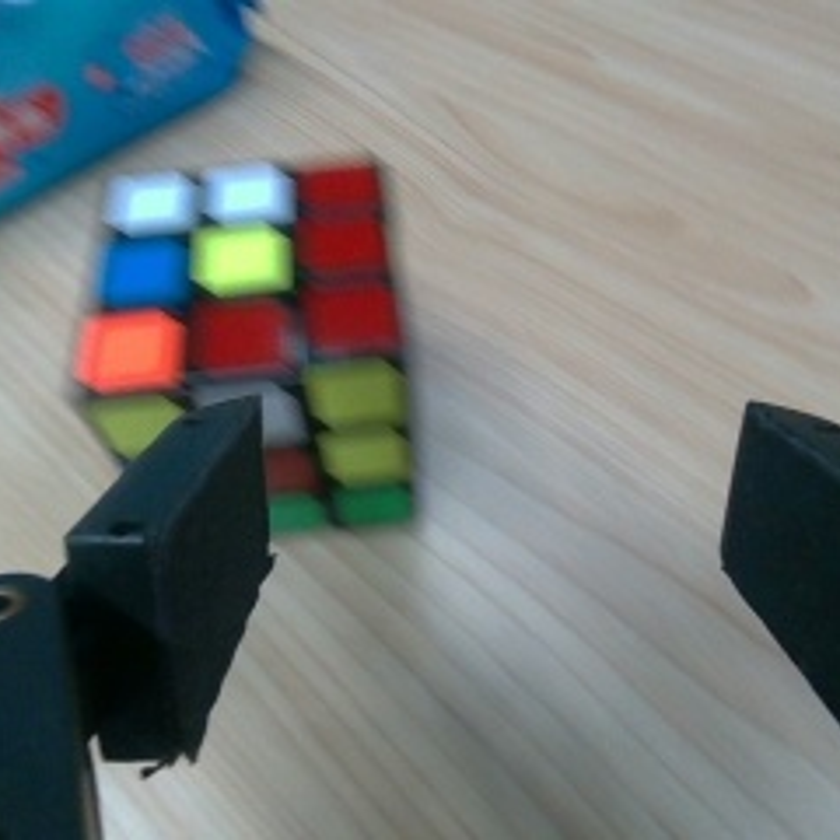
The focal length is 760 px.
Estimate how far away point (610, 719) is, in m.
0.144
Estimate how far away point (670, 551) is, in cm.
16.4
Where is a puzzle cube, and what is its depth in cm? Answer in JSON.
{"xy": [246, 299], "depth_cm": 13.2}
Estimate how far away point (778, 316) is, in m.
0.202
